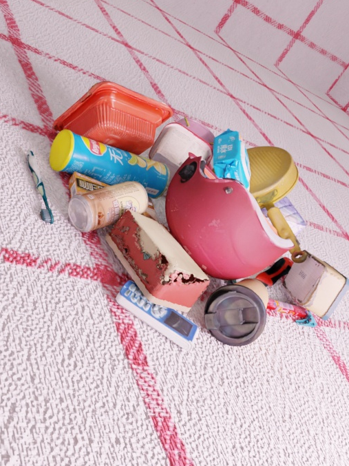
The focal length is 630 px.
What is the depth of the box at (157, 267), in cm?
92.3
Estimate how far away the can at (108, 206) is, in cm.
97.2
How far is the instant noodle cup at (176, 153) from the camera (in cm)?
126.0
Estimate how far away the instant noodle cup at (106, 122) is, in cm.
114.7
